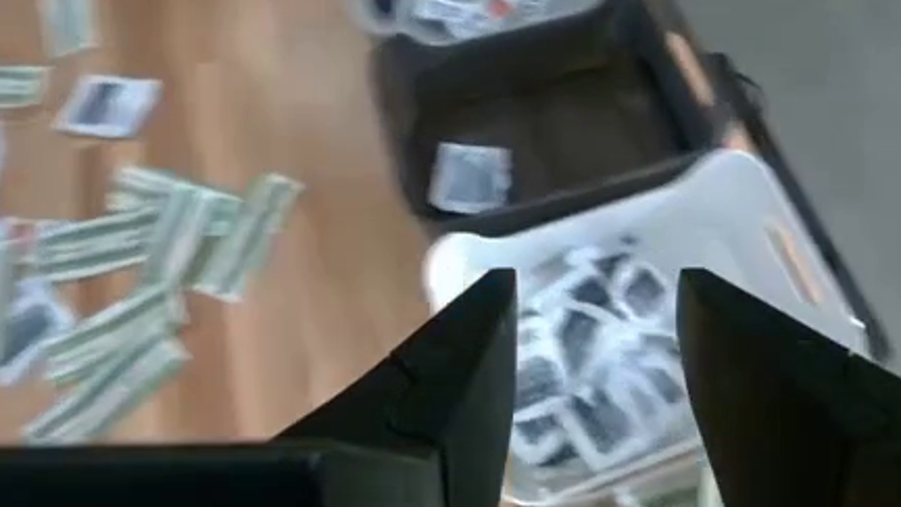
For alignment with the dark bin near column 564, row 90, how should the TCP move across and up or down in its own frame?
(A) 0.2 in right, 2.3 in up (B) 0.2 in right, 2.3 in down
B
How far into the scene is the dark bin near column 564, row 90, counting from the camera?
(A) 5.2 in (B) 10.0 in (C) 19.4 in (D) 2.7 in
C
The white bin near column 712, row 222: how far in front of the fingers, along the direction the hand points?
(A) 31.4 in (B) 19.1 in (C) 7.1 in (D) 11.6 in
D
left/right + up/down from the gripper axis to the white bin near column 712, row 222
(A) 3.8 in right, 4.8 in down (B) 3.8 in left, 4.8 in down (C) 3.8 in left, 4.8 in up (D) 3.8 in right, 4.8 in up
A
